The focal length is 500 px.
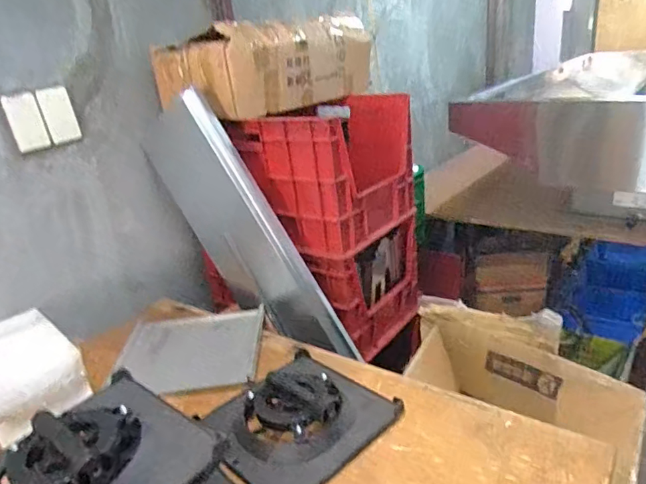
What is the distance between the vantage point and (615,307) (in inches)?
73.76

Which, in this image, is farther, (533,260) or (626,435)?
(533,260)

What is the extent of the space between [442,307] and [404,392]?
58.2 centimetres

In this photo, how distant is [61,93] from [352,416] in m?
0.976

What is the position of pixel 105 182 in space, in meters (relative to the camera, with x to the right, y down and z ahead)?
(-0.562, -0.153, 1.347)

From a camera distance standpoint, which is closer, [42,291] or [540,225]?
[42,291]

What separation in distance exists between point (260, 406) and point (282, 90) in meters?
0.752

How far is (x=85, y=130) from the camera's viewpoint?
4.182ft

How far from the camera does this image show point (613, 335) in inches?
73.42

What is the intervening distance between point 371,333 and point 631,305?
114.9cm

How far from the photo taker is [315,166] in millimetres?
1156

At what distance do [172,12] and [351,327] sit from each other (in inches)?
39.04

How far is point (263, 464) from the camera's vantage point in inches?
32.70

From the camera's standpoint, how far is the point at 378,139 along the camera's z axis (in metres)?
1.397

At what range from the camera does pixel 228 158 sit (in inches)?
46.88

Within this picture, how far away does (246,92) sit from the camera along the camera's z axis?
1193 mm

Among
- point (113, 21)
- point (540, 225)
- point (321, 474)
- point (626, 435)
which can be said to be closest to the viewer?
point (321, 474)

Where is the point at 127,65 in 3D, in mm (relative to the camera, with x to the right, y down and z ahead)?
(-501, -453, 1340)

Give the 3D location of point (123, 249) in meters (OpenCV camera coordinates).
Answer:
(-0.550, 0.022, 1.423)

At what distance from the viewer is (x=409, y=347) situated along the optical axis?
61.10 inches

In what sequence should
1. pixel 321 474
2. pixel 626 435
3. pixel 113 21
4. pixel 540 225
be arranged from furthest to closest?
pixel 540 225 > pixel 113 21 > pixel 626 435 > pixel 321 474

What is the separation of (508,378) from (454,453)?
24.59 inches

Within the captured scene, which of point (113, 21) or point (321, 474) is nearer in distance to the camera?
point (321, 474)
